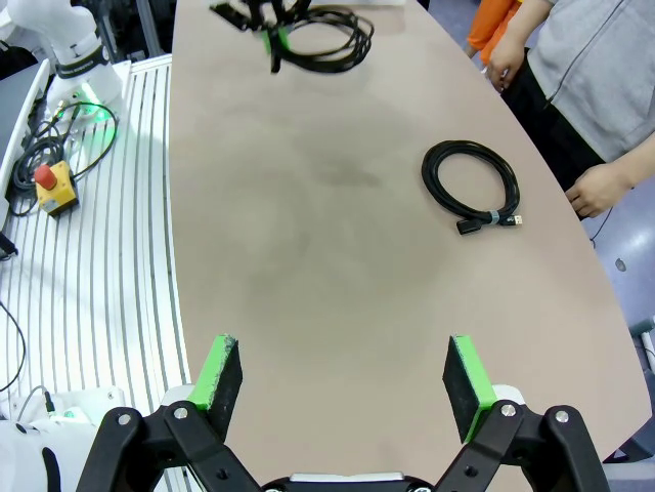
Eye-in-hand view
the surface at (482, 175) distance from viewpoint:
52.0 centimetres
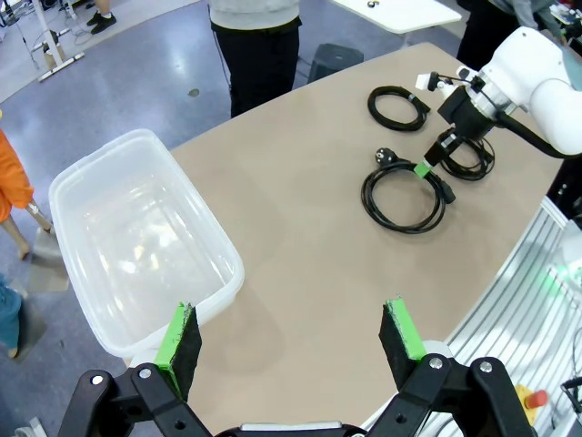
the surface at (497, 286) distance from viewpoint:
67.8 centimetres
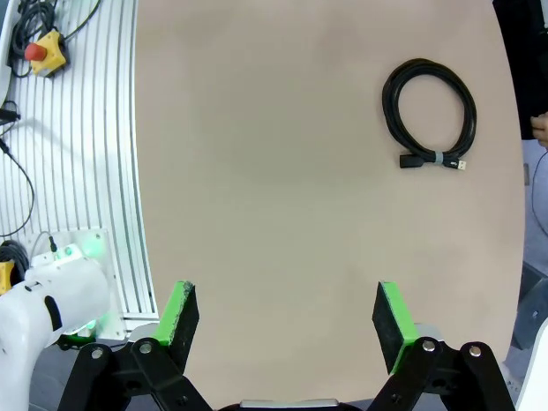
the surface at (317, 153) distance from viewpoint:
41.3 centimetres
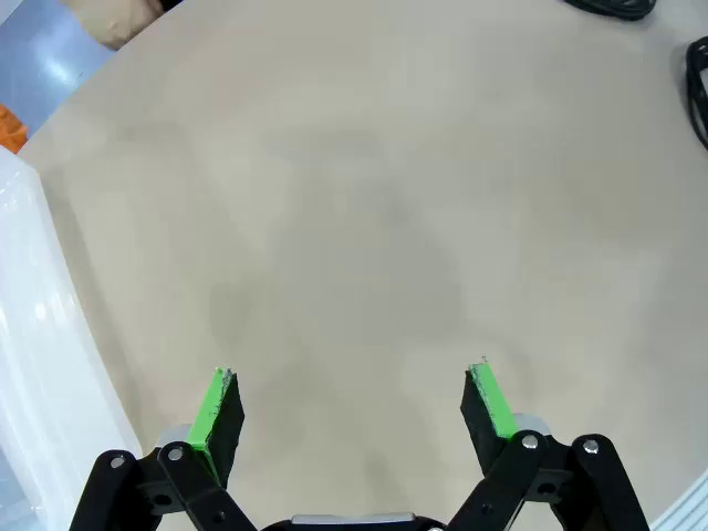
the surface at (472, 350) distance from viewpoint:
23.5 centimetres
